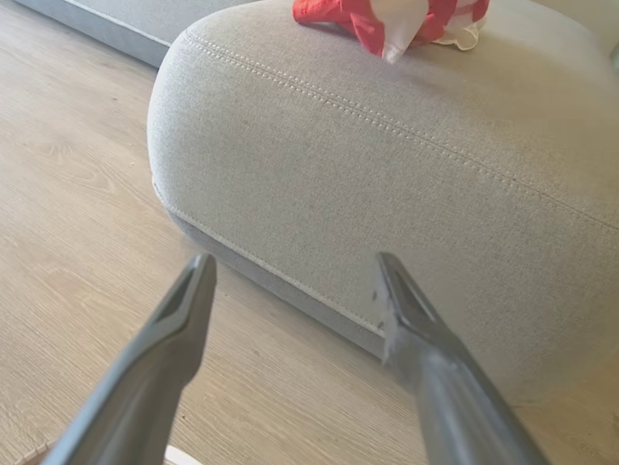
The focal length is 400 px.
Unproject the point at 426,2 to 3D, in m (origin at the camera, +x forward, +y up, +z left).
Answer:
(0.345, 0.207, -0.105)

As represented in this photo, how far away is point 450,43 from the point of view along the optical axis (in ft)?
1.42

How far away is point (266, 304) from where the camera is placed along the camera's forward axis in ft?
1.96

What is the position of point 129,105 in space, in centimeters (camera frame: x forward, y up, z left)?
(89.2, 29.4, 41.9)

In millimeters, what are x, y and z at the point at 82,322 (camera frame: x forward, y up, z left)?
(509, -117, 295)

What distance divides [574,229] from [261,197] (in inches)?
11.65

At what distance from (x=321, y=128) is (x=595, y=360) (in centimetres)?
34.3

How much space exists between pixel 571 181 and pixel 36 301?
2.045ft

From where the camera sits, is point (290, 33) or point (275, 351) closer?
point (290, 33)

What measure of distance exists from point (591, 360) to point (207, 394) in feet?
1.36

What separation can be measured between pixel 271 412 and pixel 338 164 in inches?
12.32

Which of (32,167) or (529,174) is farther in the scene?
(32,167)

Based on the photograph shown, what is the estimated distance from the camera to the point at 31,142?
728 mm

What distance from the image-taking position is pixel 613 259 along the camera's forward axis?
12.64 inches

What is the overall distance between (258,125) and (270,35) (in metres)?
0.10

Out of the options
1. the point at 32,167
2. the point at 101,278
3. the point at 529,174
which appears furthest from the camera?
the point at 32,167

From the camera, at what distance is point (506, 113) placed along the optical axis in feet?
1.18

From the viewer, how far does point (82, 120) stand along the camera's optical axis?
2.676 ft

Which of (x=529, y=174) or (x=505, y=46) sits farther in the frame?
(x=505, y=46)

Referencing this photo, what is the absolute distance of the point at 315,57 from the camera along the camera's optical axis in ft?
1.27

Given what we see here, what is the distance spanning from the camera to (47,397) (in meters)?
0.44

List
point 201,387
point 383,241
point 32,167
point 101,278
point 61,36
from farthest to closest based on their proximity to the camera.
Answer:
point 61,36 > point 32,167 > point 101,278 > point 201,387 > point 383,241

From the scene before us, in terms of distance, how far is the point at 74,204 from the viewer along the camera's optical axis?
2.120 feet
